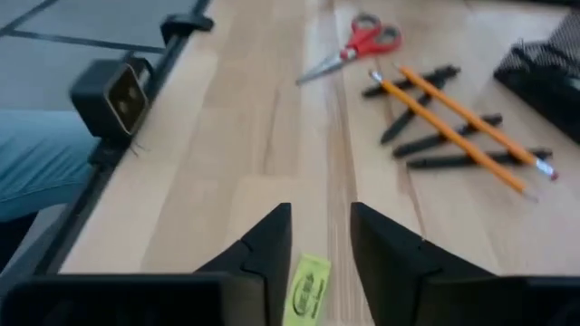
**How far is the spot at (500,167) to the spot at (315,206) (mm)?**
155mm

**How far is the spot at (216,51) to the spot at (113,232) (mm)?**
231mm

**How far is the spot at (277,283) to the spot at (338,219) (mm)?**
143mm

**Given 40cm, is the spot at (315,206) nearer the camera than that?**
yes

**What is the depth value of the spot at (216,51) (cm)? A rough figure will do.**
Maybe 34cm.

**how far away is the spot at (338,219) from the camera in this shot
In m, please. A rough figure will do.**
Close to 0.21m.

